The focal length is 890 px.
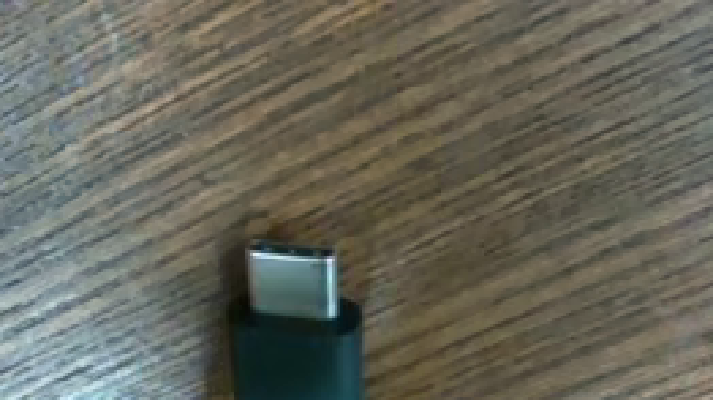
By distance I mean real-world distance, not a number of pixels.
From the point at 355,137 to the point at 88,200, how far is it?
0.083 feet

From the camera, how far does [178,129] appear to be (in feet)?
0.26

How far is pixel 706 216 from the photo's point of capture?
0.275ft

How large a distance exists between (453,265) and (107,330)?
35mm

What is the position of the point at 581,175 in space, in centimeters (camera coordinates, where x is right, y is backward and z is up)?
(2.0, -8.2, 0.2)

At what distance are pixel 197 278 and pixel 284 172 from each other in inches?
0.55

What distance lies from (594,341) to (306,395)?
0.03m

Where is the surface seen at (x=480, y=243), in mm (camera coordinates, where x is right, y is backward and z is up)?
(11, -84, -4)

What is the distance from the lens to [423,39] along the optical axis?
75mm

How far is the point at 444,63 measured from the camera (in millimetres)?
76

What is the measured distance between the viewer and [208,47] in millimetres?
75

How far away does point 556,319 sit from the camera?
8.8 cm

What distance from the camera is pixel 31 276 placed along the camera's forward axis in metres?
0.08

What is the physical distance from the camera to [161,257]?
3.28 inches

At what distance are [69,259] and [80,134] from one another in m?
0.01

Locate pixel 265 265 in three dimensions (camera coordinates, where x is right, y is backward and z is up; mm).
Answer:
(-9, -81, -6)

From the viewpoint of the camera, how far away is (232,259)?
8.4 cm
